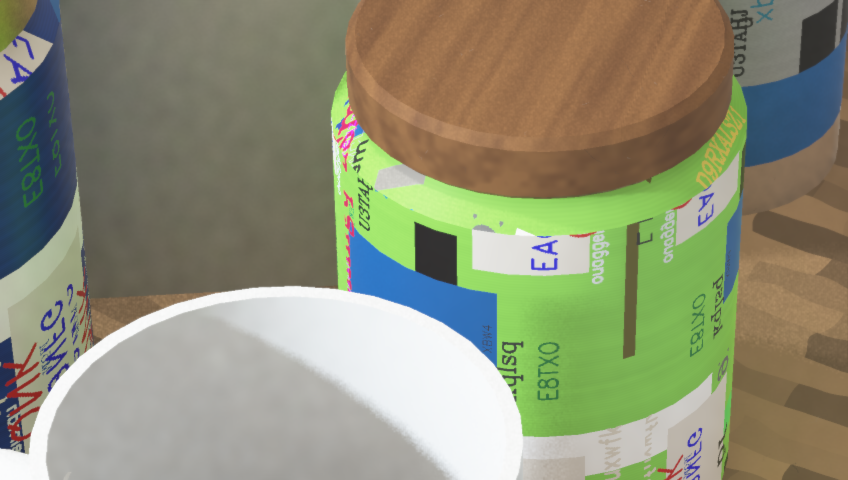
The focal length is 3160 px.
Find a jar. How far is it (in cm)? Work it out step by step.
Pixel: (557, 211)
Opposite edges: (336, 240), (739, 240)
Span in pixels = 739 - 336 = 403 px
Actual span: about 8.4 cm
Distance from the camera = focal length * actual span / span in pixels = 3160 * 8.4 / 403 = 65.9 cm
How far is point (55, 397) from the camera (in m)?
0.573
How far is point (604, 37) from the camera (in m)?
0.644
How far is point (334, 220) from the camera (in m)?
0.757
